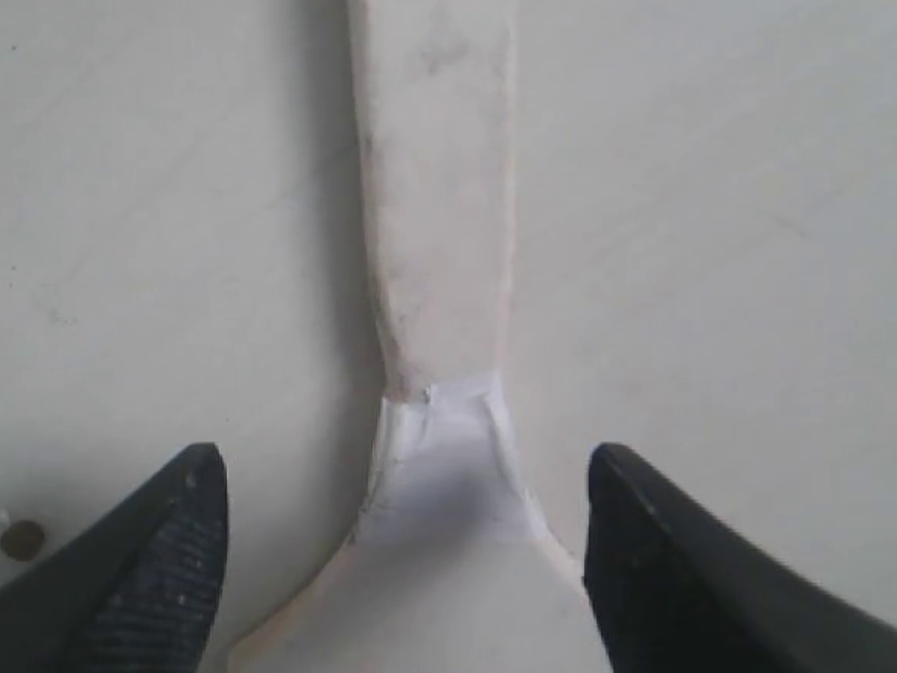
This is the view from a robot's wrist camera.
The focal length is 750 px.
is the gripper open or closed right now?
it's open, with a clear gap between the two fingers.
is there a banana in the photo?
no, there's no banana in view.
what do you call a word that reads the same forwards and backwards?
it's called a palindrome, like 'level'.
Given the gripper's current pointing direction, how far ahead of the fingertips is the pale handle @ (430,227)? I need it in millimeters.
22mm
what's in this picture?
a pale handle-like strip that widens into a flared white piece at the bottom lies on a light grey surface, with two dark gripper fingers at the lower edges.
